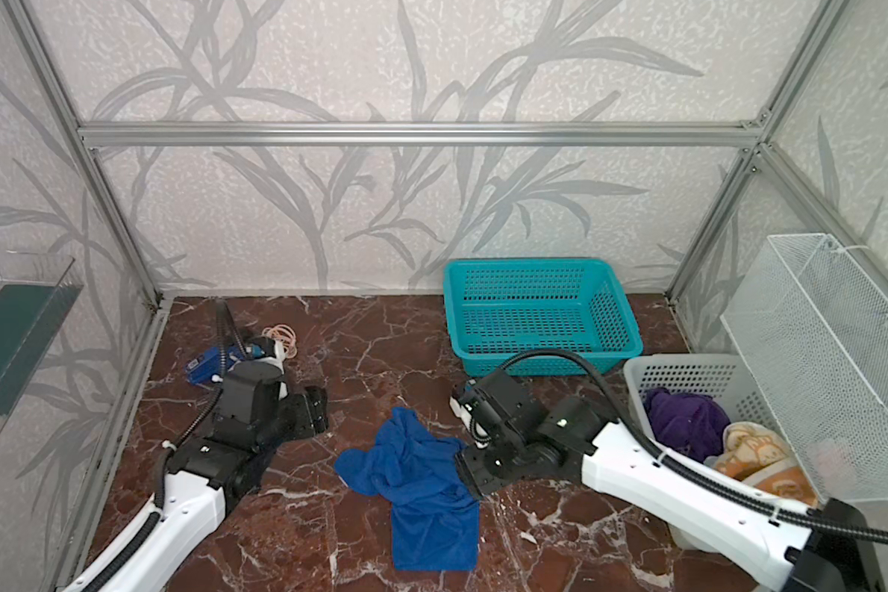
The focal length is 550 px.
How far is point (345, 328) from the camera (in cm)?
119.1
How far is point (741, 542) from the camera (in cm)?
45.8
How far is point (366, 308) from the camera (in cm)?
122.8
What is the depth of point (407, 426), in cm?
98.9
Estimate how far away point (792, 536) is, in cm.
43.9
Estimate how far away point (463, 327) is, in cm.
118.8
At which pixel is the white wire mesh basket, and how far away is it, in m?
(857, 418), 0.785 m
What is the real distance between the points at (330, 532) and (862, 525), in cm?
68.4
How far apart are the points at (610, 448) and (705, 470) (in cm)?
8.1
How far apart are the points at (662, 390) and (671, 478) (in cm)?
56.3
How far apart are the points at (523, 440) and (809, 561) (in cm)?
26.0
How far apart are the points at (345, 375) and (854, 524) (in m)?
0.827
